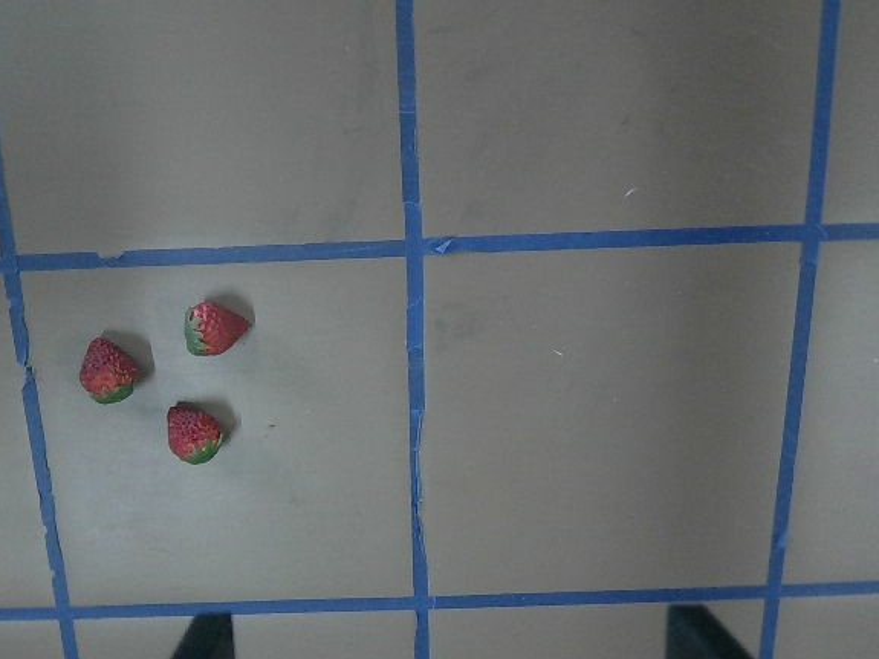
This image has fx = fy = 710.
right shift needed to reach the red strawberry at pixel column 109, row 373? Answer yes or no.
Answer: No
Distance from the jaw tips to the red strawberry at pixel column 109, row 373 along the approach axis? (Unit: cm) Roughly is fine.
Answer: 25 centimeters
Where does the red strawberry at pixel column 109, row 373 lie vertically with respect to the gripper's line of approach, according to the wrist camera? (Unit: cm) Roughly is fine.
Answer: Up 3 centimeters
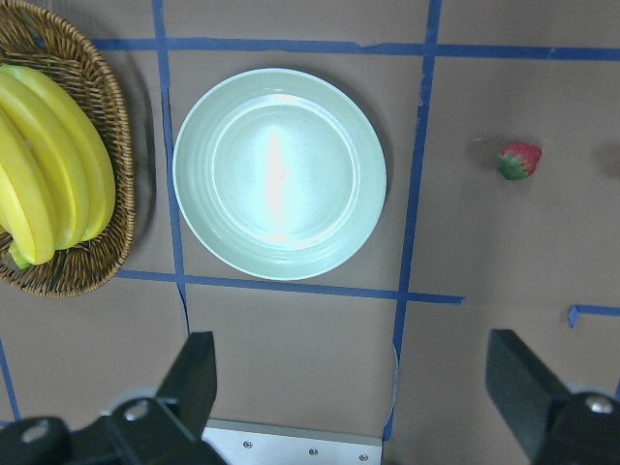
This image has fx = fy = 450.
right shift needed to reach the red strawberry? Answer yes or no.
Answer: Yes
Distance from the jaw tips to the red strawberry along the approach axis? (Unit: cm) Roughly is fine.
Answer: 24 centimeters
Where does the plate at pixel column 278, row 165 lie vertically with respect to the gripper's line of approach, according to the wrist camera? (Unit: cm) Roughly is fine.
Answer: Up 4 centimeters
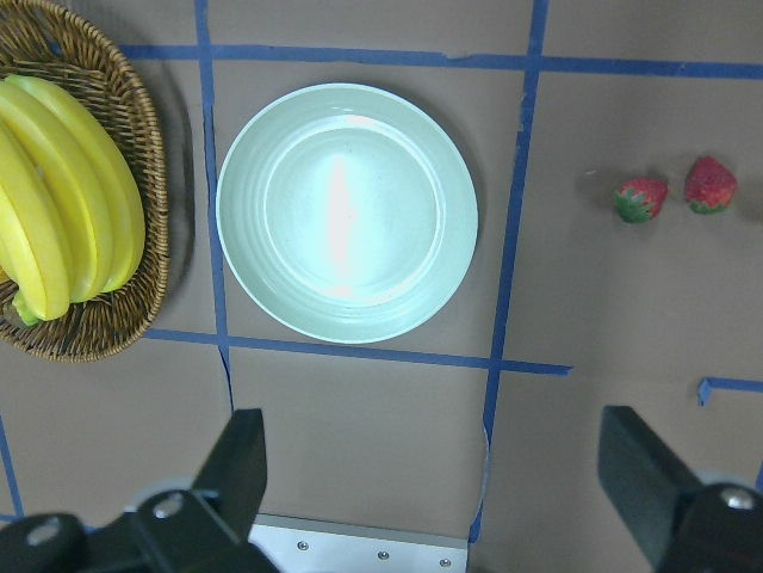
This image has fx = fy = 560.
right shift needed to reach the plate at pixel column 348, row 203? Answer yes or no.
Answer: No
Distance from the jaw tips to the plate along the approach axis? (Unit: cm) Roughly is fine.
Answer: 28 centimeters
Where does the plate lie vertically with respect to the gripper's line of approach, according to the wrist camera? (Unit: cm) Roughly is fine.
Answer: Up 4 centimeters
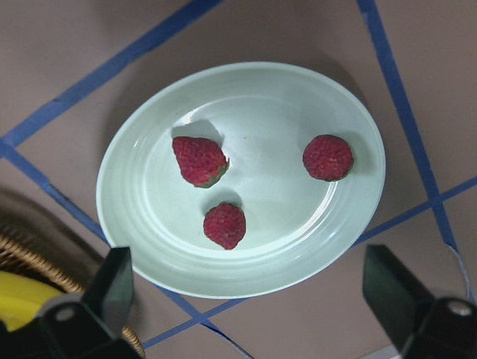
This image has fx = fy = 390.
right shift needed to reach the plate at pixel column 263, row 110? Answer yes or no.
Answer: Yes
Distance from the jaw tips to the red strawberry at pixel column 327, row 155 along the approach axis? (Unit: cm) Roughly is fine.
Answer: 10 centimeters
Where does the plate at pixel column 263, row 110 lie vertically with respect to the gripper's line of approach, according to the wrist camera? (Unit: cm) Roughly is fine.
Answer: Up 5 centimeters
